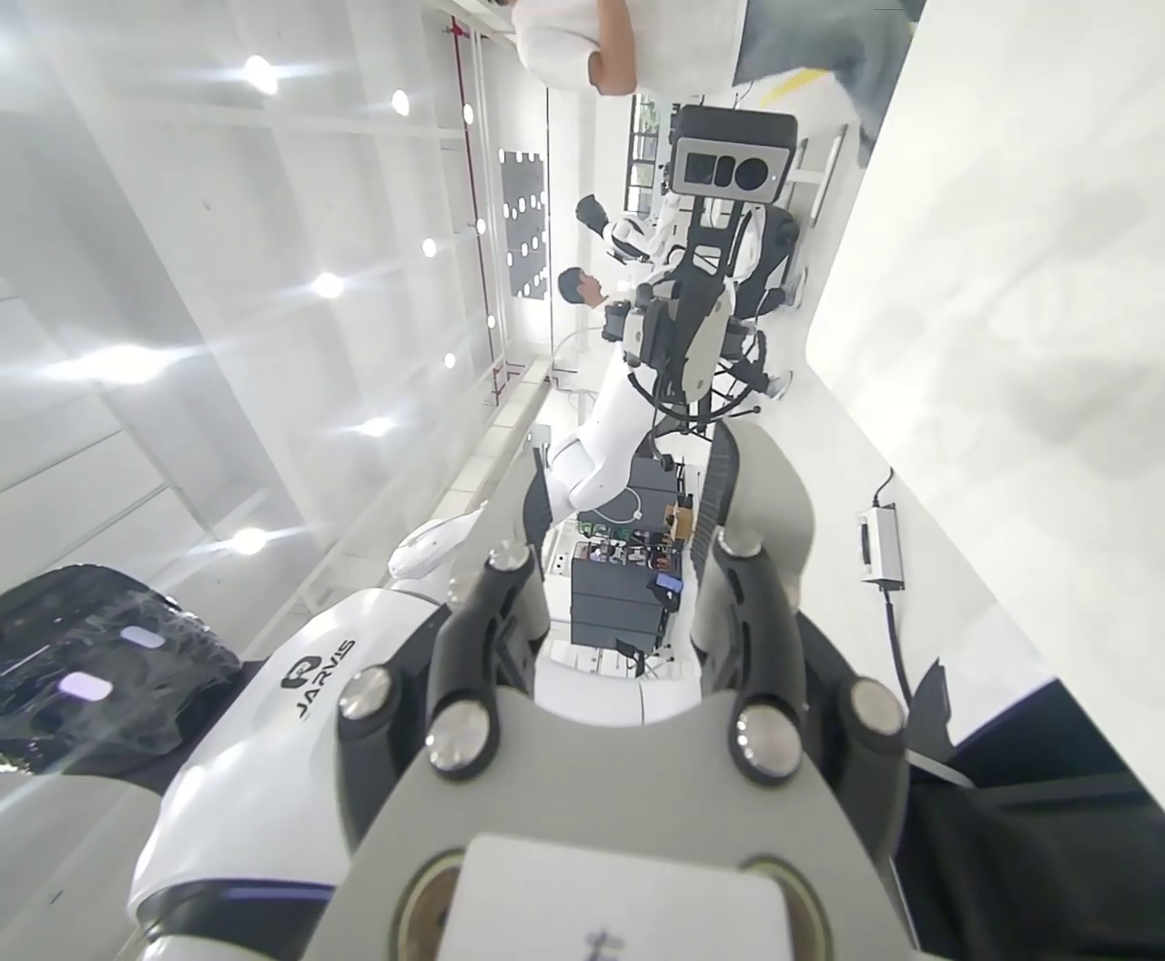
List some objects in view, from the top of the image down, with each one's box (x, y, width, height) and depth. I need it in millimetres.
1. dark gray cabinet: [571, 457, 108, 196]; 4830 mm
2. white power adapter: [858, 505, 47, 86]; 1348 mm

